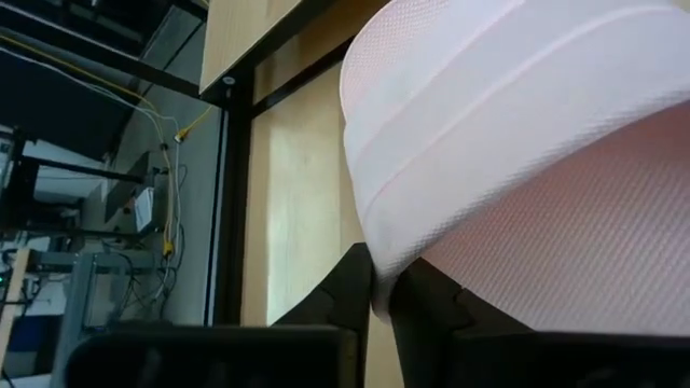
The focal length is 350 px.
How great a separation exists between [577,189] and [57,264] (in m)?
3.107

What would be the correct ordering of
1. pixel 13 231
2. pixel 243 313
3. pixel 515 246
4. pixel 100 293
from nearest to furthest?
pixel 515 246 < pixel 243 313 < pixel 13 231 < pixel 100 293

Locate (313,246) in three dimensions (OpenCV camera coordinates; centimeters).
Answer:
(-2.0, 2.8, 20.2)

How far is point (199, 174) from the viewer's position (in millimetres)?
2538

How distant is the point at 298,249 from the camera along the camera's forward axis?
8.31 inches

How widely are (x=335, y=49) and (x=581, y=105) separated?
0.181m

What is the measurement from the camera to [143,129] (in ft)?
12.380

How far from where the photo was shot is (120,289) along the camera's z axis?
2701mm

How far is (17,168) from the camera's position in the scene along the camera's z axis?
2404 millimetres

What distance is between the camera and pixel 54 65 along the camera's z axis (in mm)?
3555

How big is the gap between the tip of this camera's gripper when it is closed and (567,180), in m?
0.065

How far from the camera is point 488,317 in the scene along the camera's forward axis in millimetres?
62

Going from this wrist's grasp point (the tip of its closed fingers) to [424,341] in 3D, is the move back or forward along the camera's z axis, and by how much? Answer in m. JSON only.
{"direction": "back", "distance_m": 0.038}

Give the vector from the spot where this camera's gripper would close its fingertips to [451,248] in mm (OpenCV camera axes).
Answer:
(29, 1, 24)

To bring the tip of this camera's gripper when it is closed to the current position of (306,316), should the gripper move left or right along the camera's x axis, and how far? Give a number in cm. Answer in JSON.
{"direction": "left", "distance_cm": 1.7}

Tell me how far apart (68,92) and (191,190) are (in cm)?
244.3

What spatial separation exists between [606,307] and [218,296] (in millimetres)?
215

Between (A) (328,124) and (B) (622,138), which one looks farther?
(A) (328,124)

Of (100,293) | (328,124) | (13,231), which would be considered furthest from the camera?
(100,293)

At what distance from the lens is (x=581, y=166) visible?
109mm

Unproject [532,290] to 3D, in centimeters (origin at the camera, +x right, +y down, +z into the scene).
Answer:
(6.1, 3.1, 11.5)

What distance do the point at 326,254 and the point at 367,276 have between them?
0.386ft

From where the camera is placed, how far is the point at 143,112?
393.4 centimetres

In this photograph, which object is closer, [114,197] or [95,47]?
[95,47]

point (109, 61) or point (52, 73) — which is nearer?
point (109, 61)

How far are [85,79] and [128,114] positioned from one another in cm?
54.8

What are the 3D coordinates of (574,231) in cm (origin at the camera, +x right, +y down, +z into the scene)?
(7.1, 1.1, 11.0)
